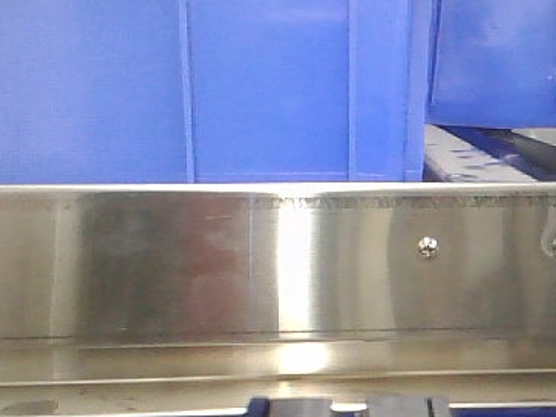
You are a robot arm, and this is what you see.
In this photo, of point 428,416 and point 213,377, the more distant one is point 213,377.
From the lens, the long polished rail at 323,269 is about 31 cm away.
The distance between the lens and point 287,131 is 31 cm.
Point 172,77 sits 31 cm from the camera.
